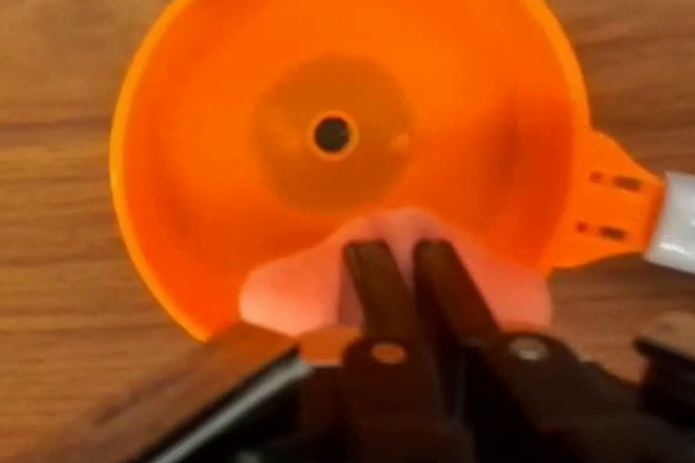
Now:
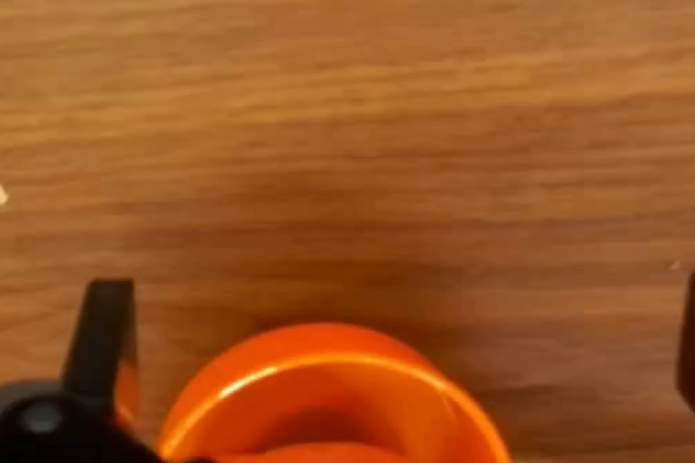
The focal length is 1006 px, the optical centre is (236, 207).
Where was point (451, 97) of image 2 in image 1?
out of view
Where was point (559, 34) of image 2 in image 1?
out of view
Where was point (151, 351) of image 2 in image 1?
[134, 11]
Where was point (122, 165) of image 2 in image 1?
out of view
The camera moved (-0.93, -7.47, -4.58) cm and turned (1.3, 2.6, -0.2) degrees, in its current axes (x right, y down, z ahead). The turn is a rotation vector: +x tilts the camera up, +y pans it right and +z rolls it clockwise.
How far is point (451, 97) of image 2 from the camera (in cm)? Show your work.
In image 1: out of view, so can't triangulate
Estimated depth ≈ 23.8 cm
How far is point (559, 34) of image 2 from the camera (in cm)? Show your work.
In image 1: out of view, so can't triangulate
Estimated depth ≈ 23.3 cm
